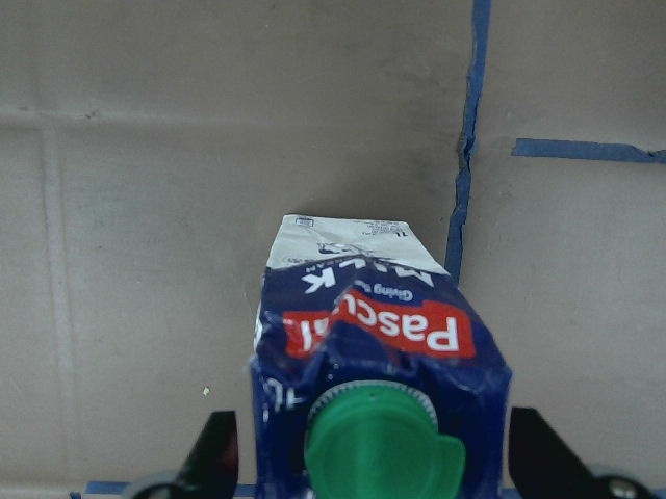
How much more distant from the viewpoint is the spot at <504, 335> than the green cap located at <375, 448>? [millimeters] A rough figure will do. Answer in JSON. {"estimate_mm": 204}
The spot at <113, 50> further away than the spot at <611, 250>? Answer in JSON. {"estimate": false}
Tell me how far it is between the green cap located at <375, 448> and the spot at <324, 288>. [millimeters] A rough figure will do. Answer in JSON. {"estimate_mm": 58}
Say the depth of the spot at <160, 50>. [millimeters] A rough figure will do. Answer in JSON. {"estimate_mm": 259}
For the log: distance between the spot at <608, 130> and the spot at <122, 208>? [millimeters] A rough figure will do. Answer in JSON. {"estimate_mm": 286}
